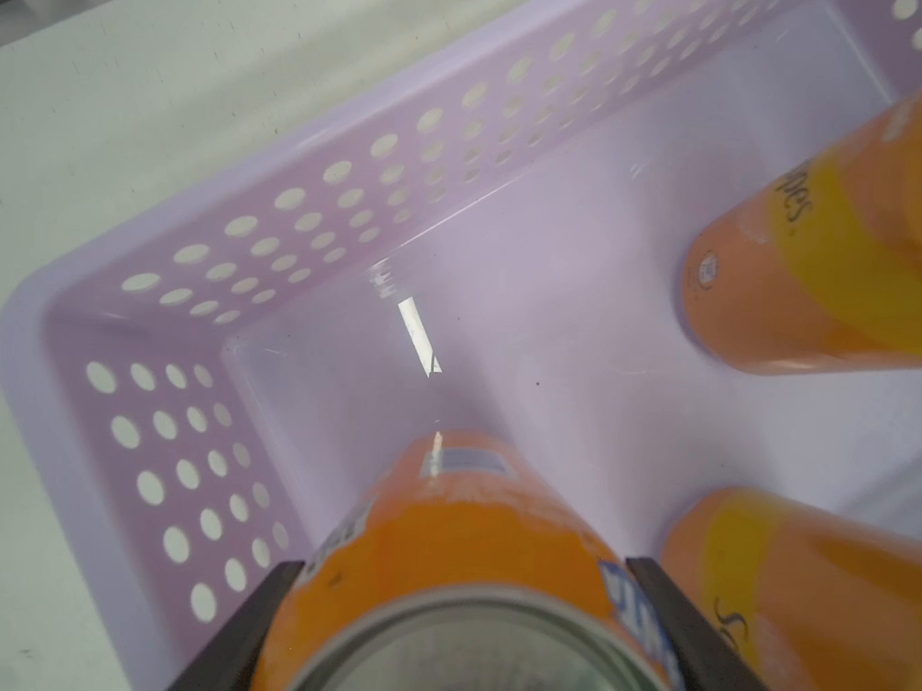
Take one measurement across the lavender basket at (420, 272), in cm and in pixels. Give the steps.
Actual size ≈ 18.3 cm
Opposite edges: (461, 40), (707, 489)
Size in pixels = √((707 - 461)² + (489 - 40)²) = 512 px
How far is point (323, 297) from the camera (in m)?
0.19
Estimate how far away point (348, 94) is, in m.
0.20
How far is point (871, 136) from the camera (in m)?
0.12
